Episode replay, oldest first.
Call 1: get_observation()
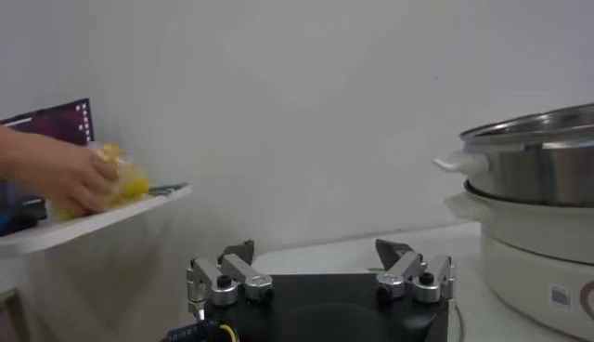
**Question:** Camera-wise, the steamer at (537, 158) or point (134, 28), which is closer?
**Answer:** The steamer at (537, 158)

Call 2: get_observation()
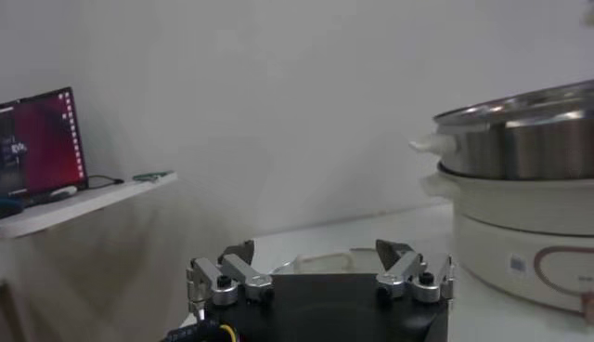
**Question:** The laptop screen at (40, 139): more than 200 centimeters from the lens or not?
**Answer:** No

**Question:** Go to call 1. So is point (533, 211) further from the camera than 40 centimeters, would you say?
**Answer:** No

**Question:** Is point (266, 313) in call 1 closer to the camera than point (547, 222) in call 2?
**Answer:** Yes

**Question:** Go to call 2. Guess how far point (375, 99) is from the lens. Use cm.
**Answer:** 69.5 centimeters

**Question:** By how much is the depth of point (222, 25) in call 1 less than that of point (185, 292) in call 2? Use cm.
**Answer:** 14.8 centimeters

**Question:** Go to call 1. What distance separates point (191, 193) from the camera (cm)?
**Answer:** 79.4 centimeters

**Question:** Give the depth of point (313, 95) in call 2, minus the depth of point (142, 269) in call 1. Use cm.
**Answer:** -14.3 centimeters

